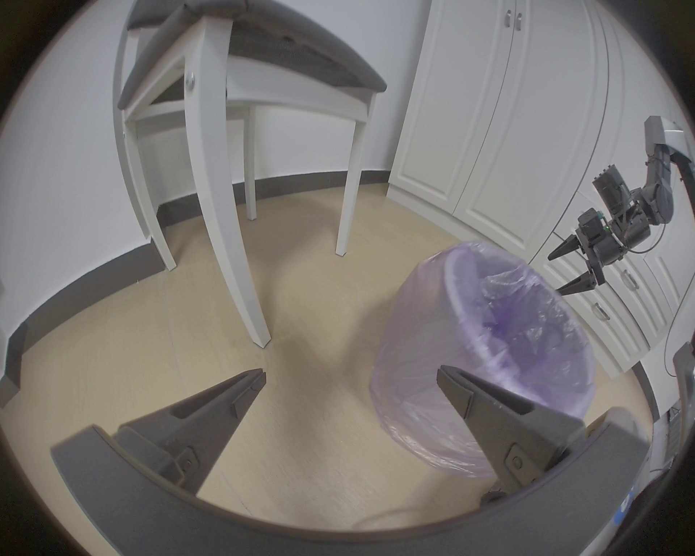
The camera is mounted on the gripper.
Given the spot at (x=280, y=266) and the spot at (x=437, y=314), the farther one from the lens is the spot at (x=280, y=266).
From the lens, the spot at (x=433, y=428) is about 10.9cm away.
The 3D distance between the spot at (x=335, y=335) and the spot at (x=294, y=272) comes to 20.3cm.
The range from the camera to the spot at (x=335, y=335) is 36.2cm.
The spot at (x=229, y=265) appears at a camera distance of 18.1cm.
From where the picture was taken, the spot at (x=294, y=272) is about 47.0cm away.
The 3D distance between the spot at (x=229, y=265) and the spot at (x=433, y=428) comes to 23.9cm.
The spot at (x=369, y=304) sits 43.5cm from the camera.
